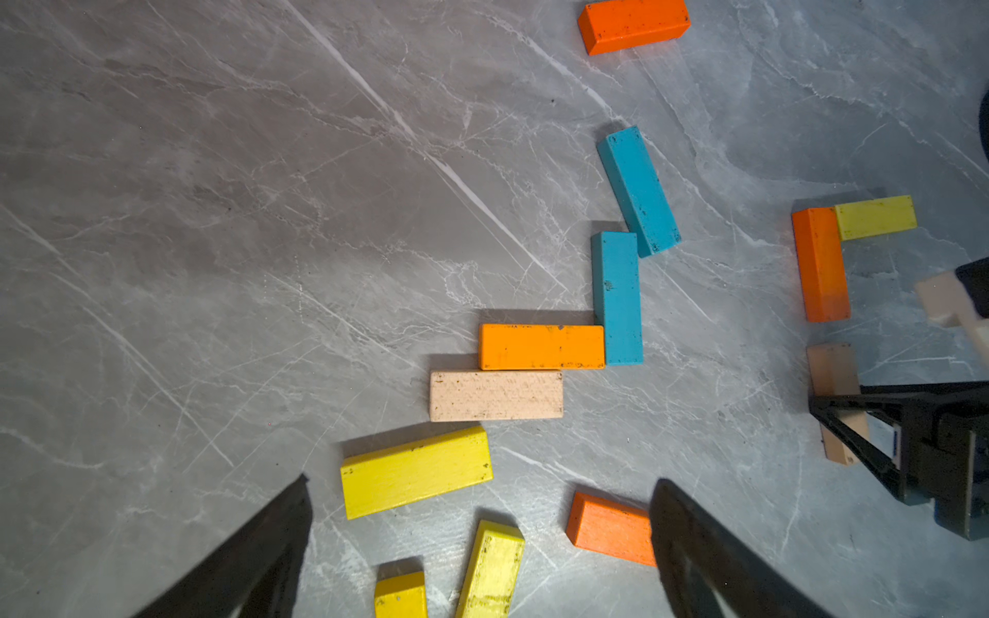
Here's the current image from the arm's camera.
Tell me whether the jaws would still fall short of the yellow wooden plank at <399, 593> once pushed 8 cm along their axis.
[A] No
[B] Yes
[A] No
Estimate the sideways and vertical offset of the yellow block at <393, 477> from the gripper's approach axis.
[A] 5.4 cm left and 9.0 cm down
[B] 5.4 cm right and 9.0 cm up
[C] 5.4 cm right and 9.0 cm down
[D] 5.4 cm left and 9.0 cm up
[A] 5.4 cm left and 9.0 cm down
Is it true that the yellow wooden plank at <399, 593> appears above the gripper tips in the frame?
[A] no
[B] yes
[A] no
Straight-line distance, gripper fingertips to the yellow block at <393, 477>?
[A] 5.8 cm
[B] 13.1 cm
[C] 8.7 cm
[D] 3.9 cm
[B] 13.1 cm
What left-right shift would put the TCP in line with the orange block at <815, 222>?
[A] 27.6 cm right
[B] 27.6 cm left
[A] 27.6 cm right
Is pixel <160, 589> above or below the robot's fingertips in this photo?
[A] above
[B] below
[B] below
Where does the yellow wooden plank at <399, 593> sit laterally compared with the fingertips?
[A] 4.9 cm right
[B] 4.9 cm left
[B] 4.9 cm left
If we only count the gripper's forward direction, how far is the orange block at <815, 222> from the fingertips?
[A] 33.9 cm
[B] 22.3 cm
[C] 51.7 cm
[B] 22.3 cm
